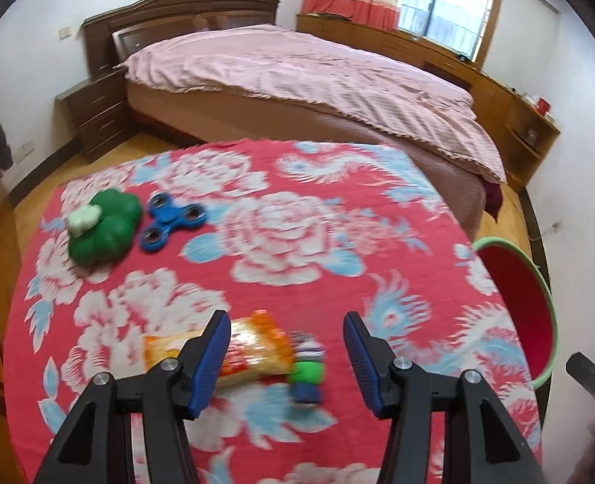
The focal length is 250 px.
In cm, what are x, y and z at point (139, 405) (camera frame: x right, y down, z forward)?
(-5.2, 5.4, 5.6)

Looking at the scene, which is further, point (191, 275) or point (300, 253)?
point (300, 253)

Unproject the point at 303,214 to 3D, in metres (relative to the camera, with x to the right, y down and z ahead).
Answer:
(0.007, -0.027, 0.248)

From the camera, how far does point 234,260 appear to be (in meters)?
0.206

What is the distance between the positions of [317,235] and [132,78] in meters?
1.518

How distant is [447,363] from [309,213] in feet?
0.640

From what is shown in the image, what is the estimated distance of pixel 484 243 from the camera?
300mm

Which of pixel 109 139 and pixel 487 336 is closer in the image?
pixel 487 336

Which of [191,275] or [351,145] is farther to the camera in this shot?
[351,145]

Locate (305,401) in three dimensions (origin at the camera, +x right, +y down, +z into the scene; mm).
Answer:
(5, 96, 128)

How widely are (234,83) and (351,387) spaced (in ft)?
3.176

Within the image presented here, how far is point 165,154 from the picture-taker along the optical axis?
0.292 meters

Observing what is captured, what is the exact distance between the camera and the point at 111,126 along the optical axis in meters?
1.103

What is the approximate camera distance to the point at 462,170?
22.90 inches

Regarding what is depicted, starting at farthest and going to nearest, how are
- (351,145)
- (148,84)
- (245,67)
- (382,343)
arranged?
1. (148,84)
2. (245,67)
3. (351,145)
4. (382,343)

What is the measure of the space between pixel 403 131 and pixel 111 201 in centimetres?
70.7

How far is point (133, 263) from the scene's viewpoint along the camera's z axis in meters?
0.189

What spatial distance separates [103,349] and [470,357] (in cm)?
31.7

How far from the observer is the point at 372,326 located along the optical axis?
0.601ft

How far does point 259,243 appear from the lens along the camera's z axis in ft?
0.723

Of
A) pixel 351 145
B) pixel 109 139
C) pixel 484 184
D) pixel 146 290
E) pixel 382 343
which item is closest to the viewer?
pixel 382 343

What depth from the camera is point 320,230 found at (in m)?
0.238

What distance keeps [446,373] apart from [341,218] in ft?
0.592
